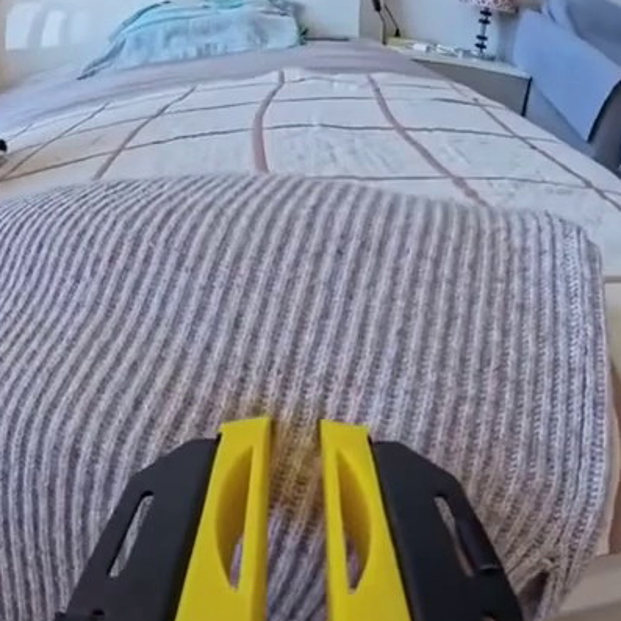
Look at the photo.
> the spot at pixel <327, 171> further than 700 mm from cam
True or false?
False
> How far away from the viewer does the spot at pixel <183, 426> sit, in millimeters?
Close to 148 mm.
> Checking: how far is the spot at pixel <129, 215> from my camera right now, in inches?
The camera is 8.7 in from the spot at pixel <129, 215>.
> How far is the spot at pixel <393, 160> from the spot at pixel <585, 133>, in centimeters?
That's roughly 143.4 cm.
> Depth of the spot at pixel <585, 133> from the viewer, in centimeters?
144.0 cm from the camera.
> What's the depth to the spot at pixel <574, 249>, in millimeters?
Roughly 206 mm.
